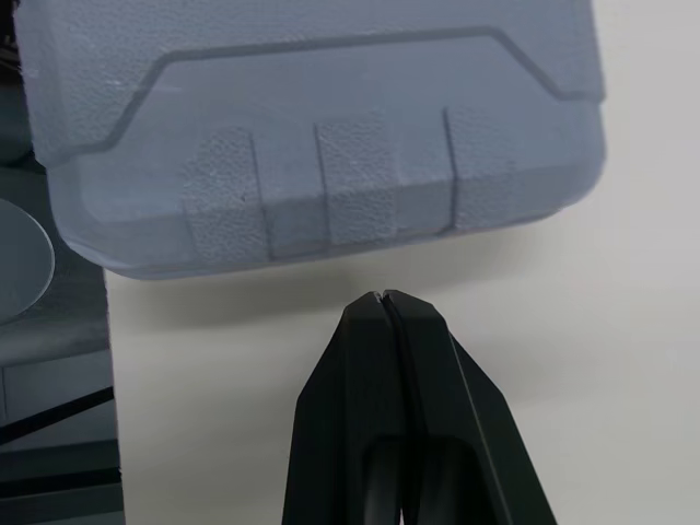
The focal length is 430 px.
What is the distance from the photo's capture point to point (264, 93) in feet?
0.247

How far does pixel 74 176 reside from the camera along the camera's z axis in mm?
73

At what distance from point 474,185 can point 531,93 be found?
0.021 metres

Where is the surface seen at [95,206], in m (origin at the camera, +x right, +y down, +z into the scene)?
(-0.044, -0.010, 0.073)

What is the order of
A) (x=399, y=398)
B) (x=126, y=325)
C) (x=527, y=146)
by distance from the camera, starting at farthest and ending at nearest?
(x=126, y=325) → (x=527, y=146) → (x=399, y=398)

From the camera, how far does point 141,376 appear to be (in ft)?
0.375

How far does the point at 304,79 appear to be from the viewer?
76 mm

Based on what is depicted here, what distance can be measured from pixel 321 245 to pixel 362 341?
2.1 centimetres

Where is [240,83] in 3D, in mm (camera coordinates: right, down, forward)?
(-20, -32, 75)

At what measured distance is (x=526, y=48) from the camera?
3.21 inches

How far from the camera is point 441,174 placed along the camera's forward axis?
0.079 m

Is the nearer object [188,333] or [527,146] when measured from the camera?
[527,146]

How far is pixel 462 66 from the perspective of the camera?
3.12 inches

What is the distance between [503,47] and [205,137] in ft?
0.190

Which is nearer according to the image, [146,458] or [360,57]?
[360,57]

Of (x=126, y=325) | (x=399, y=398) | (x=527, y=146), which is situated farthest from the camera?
(x=126, y=325)

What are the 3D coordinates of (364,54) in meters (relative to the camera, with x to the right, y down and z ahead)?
(0.002, -0.038, 0.077)

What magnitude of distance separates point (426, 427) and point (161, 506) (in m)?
0.093

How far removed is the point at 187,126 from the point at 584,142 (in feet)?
0.247

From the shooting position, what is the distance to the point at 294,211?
0.077 metres

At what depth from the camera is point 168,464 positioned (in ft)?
0.374

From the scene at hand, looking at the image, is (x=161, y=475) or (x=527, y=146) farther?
(x=161, y=475)
